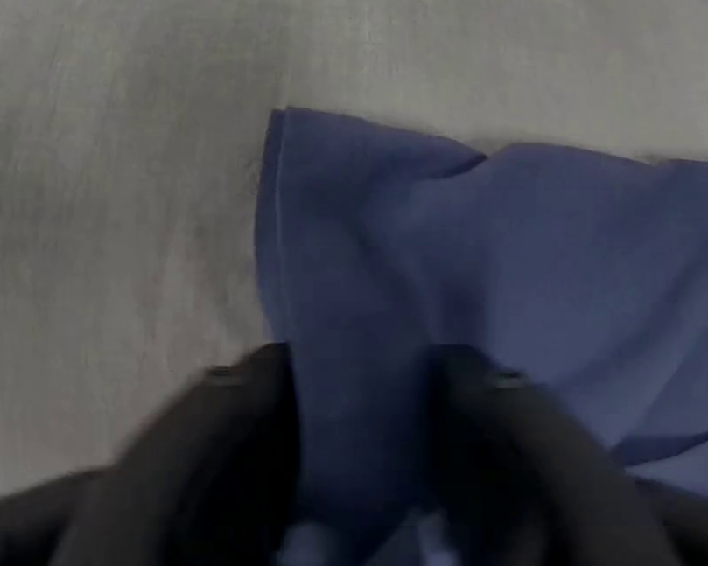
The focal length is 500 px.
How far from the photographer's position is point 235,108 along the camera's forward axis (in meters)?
0.12

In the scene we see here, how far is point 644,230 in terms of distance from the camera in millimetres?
155

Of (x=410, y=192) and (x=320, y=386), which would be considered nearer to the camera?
(x=320, y=386)

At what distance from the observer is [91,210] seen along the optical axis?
10.9cm

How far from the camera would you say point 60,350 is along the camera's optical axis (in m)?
0.10

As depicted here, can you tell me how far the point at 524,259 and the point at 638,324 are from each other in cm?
5.7

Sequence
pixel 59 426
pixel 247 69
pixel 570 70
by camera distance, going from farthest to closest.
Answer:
pixel 570 70 > pixel 247 69 > pixel 59 426

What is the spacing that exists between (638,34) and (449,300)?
0.495ft

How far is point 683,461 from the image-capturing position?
0.591ft

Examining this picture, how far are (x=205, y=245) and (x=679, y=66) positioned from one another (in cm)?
21.4

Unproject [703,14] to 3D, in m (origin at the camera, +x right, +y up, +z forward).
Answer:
(0.192, 0.131, 0.194)

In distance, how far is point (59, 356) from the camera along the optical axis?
10.4 centimetres

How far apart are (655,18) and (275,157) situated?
0.630ft

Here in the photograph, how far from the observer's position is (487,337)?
140mm

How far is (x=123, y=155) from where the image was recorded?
0.11 m

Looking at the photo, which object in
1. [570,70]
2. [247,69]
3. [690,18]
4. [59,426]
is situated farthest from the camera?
[690,18]

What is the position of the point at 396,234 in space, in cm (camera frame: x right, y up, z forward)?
(1.1, 1.3, 13.1)

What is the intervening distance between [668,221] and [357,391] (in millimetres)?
131

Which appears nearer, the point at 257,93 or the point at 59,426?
the point at 59,426

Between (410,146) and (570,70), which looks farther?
(570,70)

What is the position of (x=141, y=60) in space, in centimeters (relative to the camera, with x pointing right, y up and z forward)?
(-5.8, 5.6, 11.5)

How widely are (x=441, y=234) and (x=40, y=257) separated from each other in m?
0.10

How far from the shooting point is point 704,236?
16.4 cm
